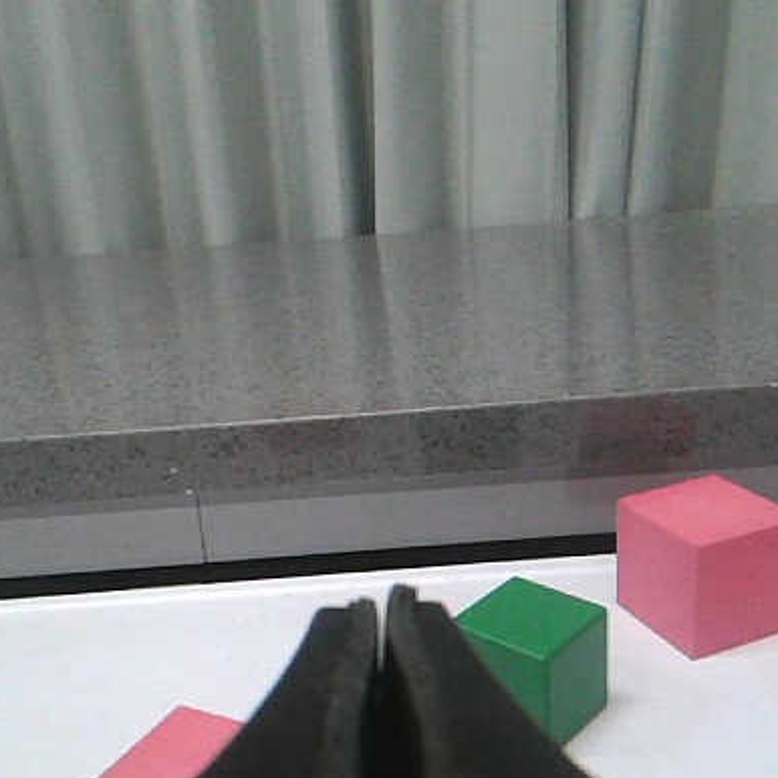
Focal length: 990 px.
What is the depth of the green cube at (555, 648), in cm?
40.9
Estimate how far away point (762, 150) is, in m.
1.124
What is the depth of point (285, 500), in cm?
55.2
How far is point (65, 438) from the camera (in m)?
0.536
